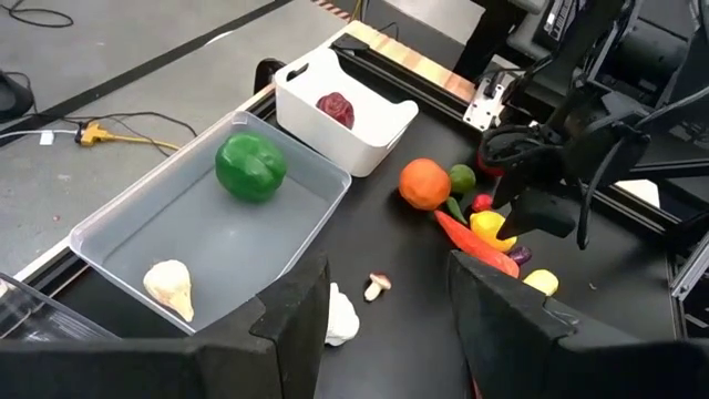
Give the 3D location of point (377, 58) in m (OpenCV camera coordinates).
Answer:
(0.040, -0.298, 0.737)

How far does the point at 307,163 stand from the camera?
1.590ft

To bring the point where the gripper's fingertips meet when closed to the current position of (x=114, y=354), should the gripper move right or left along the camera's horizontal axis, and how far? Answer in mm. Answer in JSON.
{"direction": "left", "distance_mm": 34}

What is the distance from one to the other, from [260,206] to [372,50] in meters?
0.446

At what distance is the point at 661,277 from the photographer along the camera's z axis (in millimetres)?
607

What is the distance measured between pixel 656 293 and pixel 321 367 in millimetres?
566

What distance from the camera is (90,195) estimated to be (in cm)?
131.0

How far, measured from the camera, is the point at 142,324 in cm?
36.5

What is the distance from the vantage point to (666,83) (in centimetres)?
34.3

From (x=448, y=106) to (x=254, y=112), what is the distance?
375 millimetres

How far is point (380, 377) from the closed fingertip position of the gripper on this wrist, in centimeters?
33.6

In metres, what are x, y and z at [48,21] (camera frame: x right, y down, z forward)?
(-1.541, -0.904, 1.772)

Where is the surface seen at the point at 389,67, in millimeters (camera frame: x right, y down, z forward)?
(65, -279, 734)

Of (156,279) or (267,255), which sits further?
(267,255)

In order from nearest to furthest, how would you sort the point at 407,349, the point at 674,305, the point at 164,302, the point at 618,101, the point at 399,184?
the point at 618,101, the point at 164,302, the point at 407,349, the point at 399,184, the point at 674,305

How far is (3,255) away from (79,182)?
12.88 inches

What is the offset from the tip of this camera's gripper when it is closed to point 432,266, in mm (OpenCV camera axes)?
(94, 69, 388)

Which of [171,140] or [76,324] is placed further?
[171,140]

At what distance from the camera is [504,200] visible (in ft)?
1.662

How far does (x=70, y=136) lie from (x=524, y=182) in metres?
1.699

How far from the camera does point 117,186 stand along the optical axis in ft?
4.457

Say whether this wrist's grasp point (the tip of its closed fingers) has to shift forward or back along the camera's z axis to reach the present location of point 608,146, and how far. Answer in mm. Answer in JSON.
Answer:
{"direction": "forward", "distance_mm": 213}

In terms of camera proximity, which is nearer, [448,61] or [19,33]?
[19,33]

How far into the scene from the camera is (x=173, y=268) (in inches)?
14.51

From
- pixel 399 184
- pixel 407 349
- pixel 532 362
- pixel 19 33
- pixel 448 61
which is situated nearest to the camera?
pixel 532 362

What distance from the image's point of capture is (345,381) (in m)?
0.384

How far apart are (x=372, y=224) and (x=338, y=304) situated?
0.512ft
